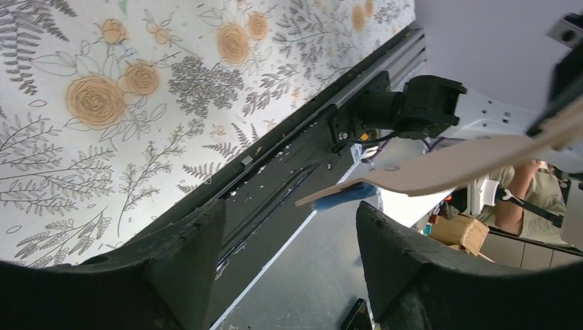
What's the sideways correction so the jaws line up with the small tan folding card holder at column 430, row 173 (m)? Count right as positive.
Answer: +0.055
